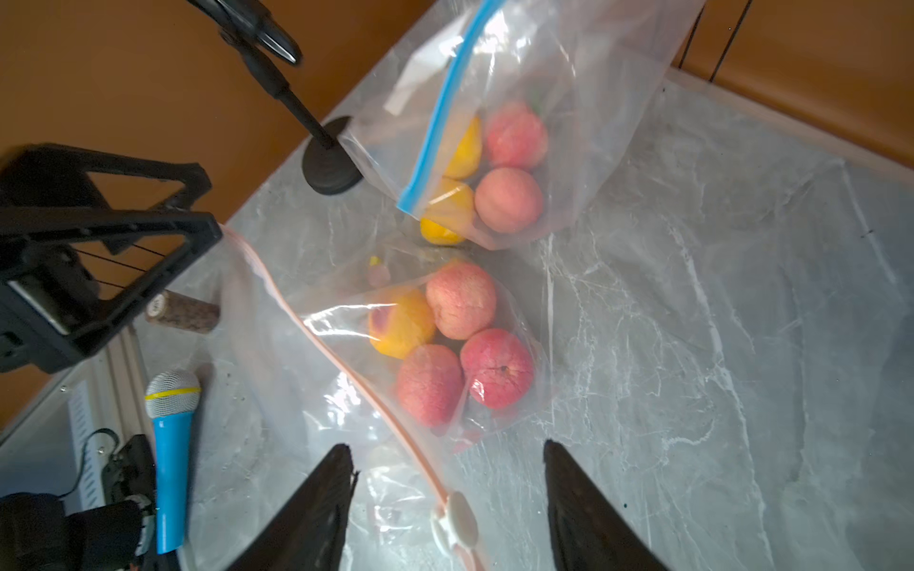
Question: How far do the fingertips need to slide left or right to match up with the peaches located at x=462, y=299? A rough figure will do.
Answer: Right: 1 cm

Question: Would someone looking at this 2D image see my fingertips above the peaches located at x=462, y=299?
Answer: No

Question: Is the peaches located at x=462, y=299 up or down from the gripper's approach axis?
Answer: Down

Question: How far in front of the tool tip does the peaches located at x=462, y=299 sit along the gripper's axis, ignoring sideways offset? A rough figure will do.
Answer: ~18 cm

